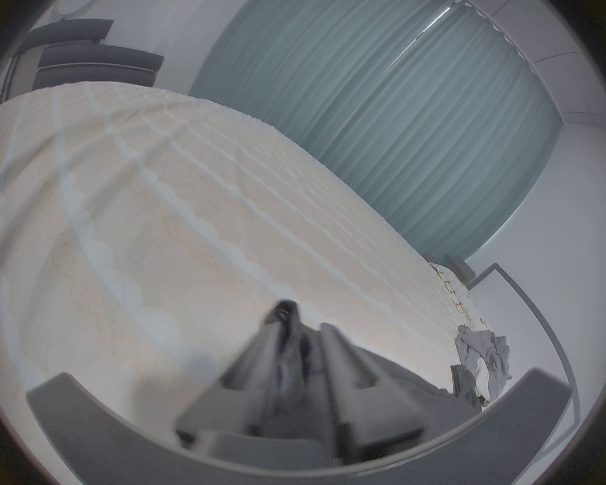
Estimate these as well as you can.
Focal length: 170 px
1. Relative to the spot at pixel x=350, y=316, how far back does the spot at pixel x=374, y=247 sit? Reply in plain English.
Seen from the camera, the spot at pixel x=374, y=247 lies further off than the spot at pixel x=350, y=316 by about 9.3 in.
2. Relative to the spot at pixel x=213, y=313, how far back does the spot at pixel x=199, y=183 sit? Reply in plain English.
Seen from the camera, the spot at pixel x=199, y=183 lies further off than the spot at pixel x=213, y=313 by about 2.7 in.
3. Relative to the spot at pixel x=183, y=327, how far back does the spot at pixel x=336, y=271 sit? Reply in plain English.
Seen from the camera, the spot at pixel x=336, y=271 lies further off than the spot at pixel x=183, y=327 by about 5.3 in.
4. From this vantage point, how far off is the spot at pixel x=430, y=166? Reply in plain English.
In this image, the depth of the spot at pixel x=430, y=166 is roughly 41.6 in.
